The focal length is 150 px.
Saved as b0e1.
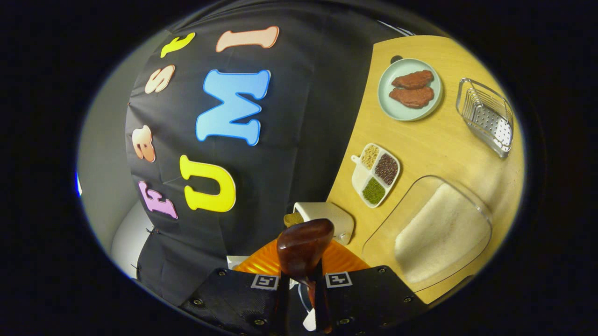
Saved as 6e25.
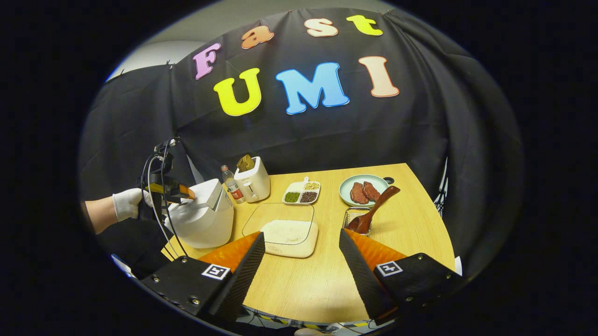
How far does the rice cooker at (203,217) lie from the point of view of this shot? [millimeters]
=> approximately 380 millimetres
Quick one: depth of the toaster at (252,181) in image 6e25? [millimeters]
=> approximately 630 millimetres
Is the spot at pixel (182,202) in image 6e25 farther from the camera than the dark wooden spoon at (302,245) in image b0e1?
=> yes
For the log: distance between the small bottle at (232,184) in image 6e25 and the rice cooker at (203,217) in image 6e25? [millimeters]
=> approximately 289 millimetres
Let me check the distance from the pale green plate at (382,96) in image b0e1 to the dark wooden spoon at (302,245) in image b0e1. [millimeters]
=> approximately 433 millimetres
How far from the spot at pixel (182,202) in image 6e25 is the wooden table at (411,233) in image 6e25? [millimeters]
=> approximately 796 millimetres
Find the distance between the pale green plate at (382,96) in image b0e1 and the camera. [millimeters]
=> approximately 319 millimetres
